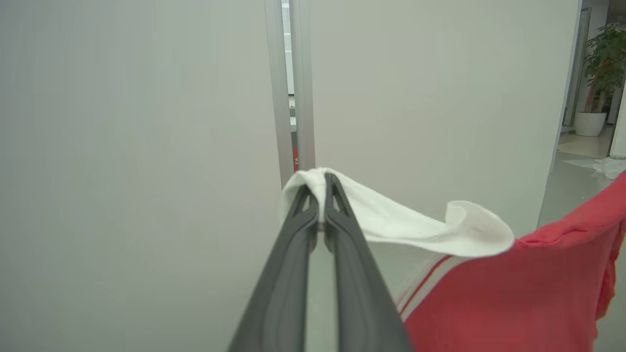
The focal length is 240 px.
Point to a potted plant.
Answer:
(604, 58)

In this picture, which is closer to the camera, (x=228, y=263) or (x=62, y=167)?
(x=62, y=167)

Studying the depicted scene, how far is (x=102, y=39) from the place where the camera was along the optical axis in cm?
36.4

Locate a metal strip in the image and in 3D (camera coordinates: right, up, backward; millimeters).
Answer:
[302,88], at (-19, 163, -489)

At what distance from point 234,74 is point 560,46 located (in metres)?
0.969

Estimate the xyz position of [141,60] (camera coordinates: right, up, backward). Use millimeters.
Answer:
(-285, 179, -388)

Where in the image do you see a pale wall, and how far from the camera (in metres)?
(122,147), 0.403 metres

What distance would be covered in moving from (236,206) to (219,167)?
8.8 cm

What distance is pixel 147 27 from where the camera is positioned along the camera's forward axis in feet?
1.250

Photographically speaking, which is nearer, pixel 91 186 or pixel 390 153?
pixel 91 186

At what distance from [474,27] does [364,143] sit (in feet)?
1.363

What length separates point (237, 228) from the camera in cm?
49.7

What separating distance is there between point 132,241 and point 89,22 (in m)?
0.378

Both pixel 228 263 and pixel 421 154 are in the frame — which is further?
pixel 421 154

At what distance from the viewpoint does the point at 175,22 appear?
394 mm

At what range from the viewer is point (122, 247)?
43.4 centimetres

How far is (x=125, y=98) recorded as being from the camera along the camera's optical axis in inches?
15.36

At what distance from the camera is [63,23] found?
34.2 centimetres

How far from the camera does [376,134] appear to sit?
55.5 centimetres

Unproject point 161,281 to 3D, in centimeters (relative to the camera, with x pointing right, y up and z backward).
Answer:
(-30.4, -23.1, -47.0)
